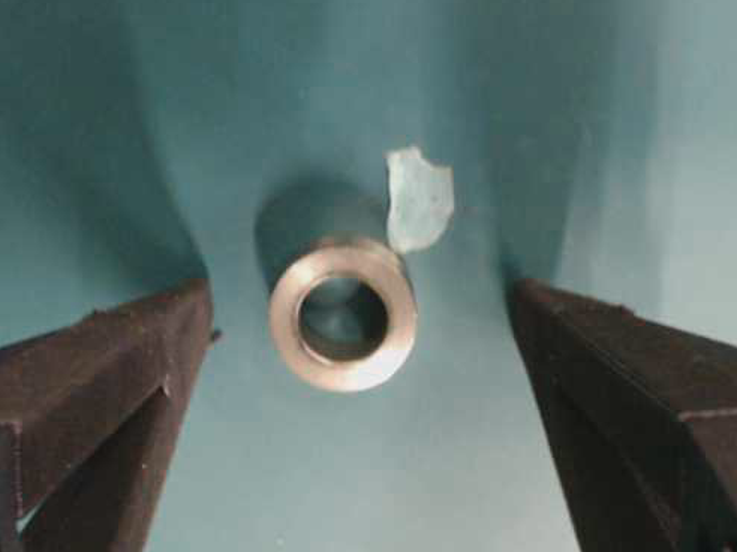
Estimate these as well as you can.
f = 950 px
dist pixel (511, 20) to the washer near (343, 371)? (in inches) Answer in a sentence.
Going straight from pixel (511, 20) to the washer near (343, 371) covers 2.6 in.
Distance between pixel (546, 66) and pixel (256, 398) please
(in inches) Tell me briefly.
Straight-line distance, pixel (546, 66) to pixel (256, 398): 3.1 in.
depth from camera for the washer near (343, 371)
(in inches) Answer in a sentence.
Looking through the camera, the washer near (343, 371) is about 6.5 in away.
What is the depth value of pixel (661, 124)? (in inches) Answer in a sentence.
Measured from the camera, pixel (661, 124) is 6.4 in away.
